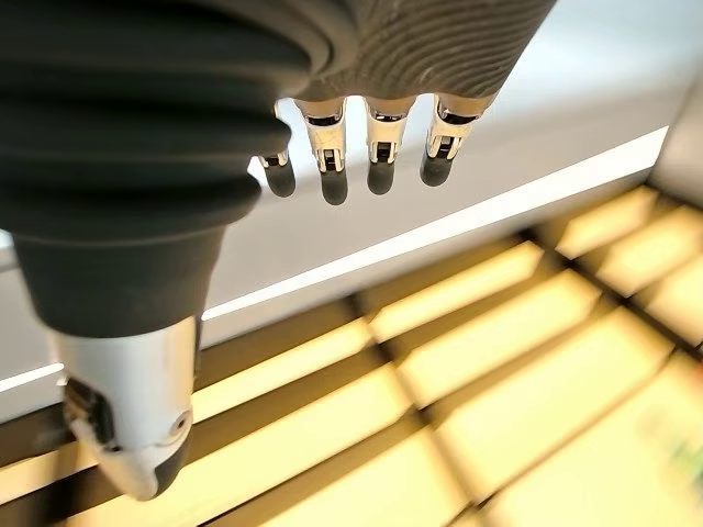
Question: How far away from the viewer does pixel x=529, y=26 sit?
Answer: 8.0 cm

Question: How far away from the viewer does pixel x=434, y=157 sit?
Answer: 16.3 cm

Question: How far away from the viewer does pixel x=36, y=42 sit?
Answer: 4.3 cm

Question: How far away from the viewer does pixel x=103, y=244 sit?
Answer: 5.5 cm

Question: How far away from the viewer does pixel x=41, y=164 sit?
Answer: 5.0 cm

Question: How far away from the viewer does pixel x=380, y=264 sit?
Answer: 89.1 cm

Question: Find the distance between pixel x=426, y=40 and the camera.
Answer: 7.9 cm

Question: Please compute the straight-line distance between pixel x=529, y=26 and pixel x=36, y=42.
Answer: 9.4 cm

